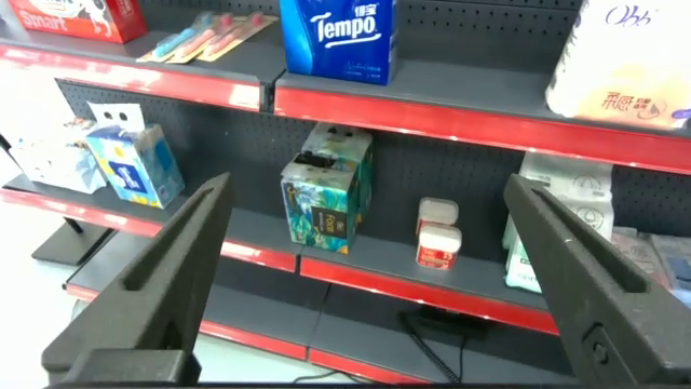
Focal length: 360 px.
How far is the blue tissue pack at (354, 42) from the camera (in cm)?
50.8
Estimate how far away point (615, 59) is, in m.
0.385
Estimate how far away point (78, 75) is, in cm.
57.8
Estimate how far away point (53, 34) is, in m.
0.637
